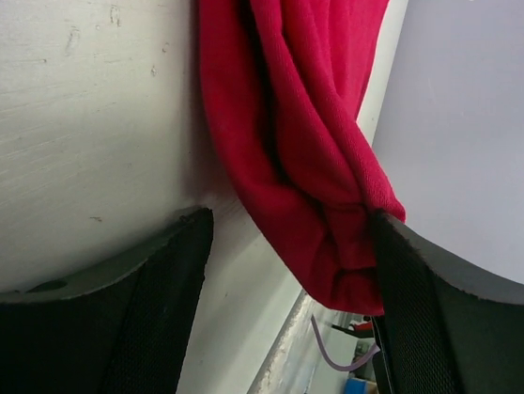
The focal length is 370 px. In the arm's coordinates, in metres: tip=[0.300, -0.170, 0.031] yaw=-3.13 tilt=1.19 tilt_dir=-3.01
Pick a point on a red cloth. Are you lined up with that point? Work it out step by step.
Red cloth: pixel (293, 10)
Going straight down, the gripper lands at: (286, 231)
Gap right in the picture ≈ 0.020 m
Gap up in the picture ≈ 0.080 m
Picture right, in the arm's axes = (cos(yaw), sin(yaw)) = (cos(-3.13), sin(-3.13)) = (-1.000, -0.012)
Picture up, in the arm's axes = (-sin(yaw), cos(yaw)) = (0.012, -1.000)
Move = gap right × picture right + gap up × picture up = 0.020 × (-1.000, -0.012) + 0.080 × (0.012, -1.000) = (-0.019, -0.080) m
Goal = tip + move = (0.300, -0.170) + (-0.019, -0.080) = (0.281, -0.250) m
Distance to move = √((-0.019)² + (-0.080)²) = 0.082 m
Lined up (within 0.02 m)? 0.082 ≥ 0.02, so no
